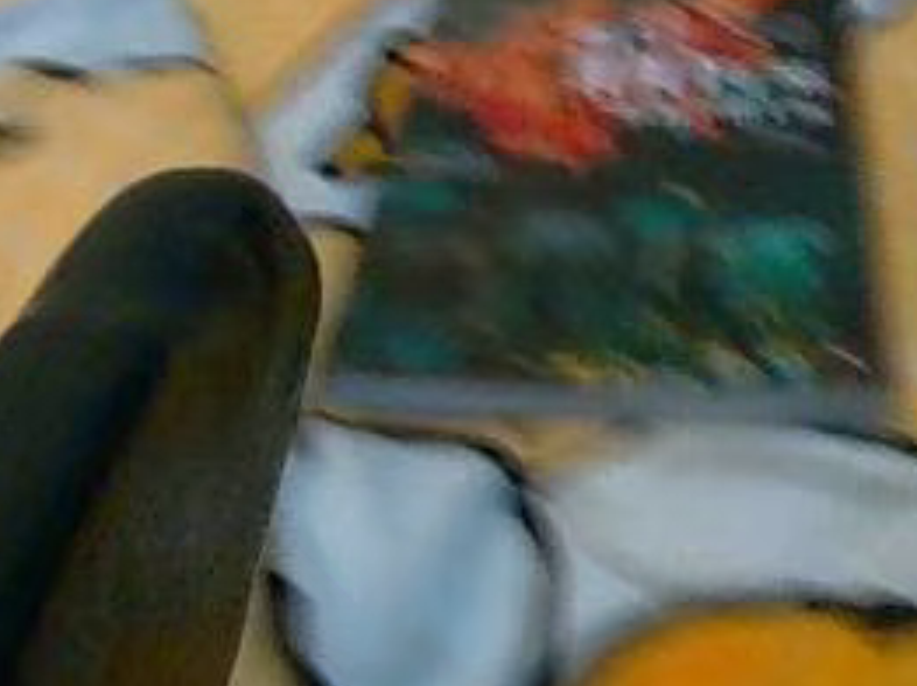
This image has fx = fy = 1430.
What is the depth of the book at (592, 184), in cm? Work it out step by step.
Actual span ≈ 12.9 cm
Edges: (386, 181), (859, 189)
Span in pixels = √((859 - 386)² + (189 - 181)²) = 473 px
Distance from the camera = focal length × actual span / span in pixels = 1430 × 12.9 / 473 = 39.0 cm
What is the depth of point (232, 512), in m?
0.085
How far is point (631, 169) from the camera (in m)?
0.395
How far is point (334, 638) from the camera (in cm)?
30.1
